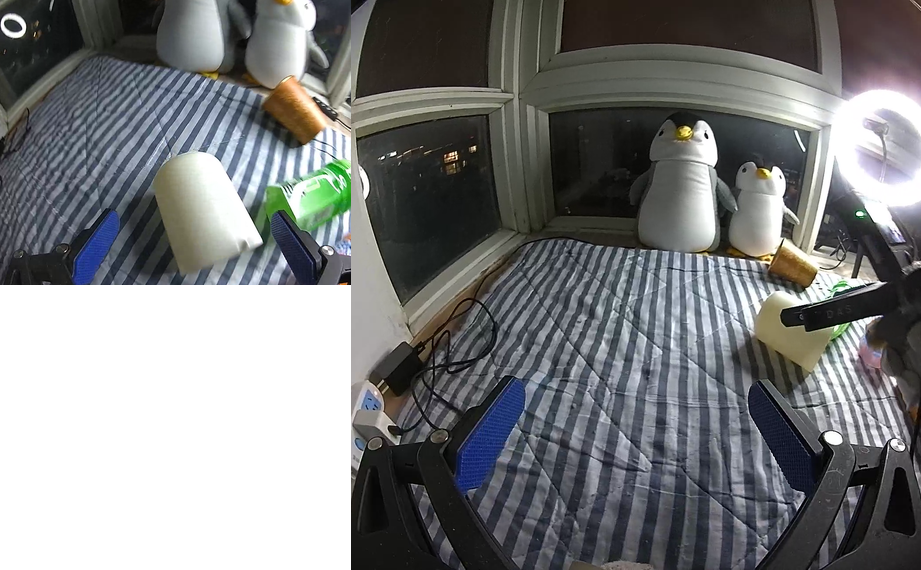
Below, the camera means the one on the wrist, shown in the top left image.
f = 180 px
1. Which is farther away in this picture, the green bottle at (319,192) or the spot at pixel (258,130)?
spot at pixel (258,130)
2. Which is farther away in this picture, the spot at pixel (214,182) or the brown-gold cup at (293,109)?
brown-gold cup at (293,109)
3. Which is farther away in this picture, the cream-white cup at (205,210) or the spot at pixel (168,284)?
spot at pixel (168,284)
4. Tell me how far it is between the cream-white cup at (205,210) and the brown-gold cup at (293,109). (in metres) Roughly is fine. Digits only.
0.18
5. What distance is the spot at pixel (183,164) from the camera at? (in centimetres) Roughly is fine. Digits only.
15
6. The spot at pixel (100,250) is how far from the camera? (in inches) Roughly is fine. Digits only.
3
